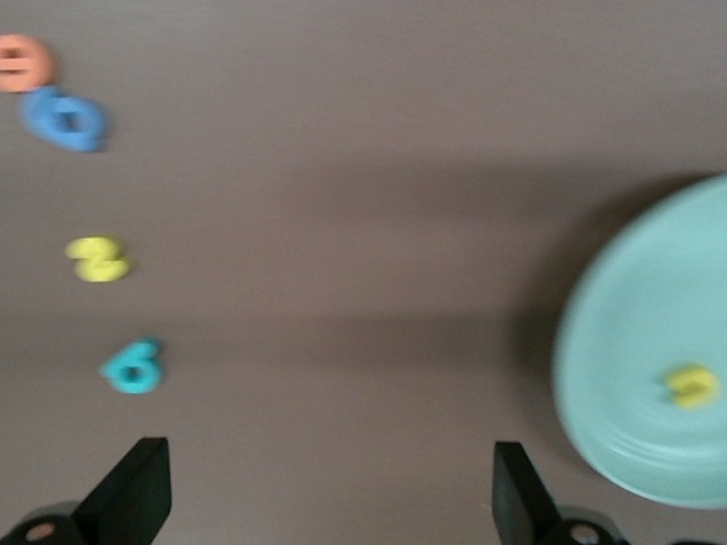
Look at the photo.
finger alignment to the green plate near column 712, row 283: 0.20 metres to the right, then 0.03 metres up
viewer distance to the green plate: 0.30 metres
